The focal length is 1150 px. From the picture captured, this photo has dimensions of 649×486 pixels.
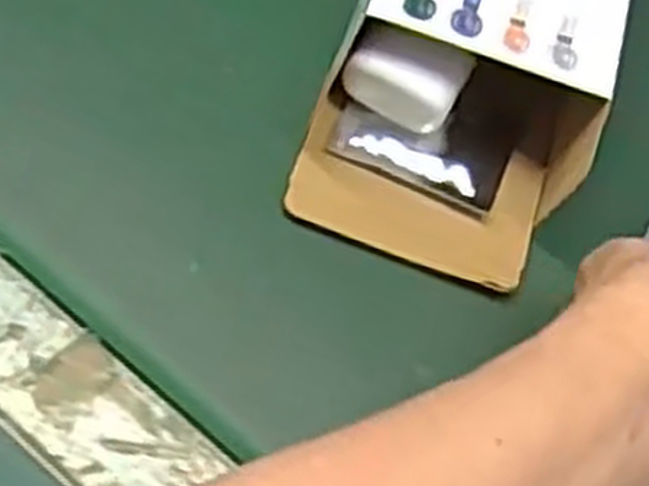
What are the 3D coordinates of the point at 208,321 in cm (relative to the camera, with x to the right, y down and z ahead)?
(-4.1, 2.8, 41.1)

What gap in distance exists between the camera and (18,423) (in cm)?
37.2

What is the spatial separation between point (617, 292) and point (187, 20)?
0.250m

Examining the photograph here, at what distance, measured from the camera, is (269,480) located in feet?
0.840

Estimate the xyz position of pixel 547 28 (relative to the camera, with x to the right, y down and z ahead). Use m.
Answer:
(0.085, -0.083, 0.442)

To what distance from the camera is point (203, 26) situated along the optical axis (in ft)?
1.649

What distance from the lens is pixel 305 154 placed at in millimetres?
455

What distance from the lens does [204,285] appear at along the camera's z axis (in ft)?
1.377

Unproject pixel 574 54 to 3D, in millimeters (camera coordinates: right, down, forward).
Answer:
(95, -72, 437)

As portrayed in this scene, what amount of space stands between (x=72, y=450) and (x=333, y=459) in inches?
5.42

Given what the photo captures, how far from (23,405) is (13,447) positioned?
0.016 m

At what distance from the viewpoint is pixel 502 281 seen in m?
0.438

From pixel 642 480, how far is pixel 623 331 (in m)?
0.040

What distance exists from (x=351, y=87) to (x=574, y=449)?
20.2 centimetres

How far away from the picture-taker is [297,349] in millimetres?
413

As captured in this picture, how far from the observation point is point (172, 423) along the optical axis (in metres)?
0.385

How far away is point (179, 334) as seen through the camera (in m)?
0.405
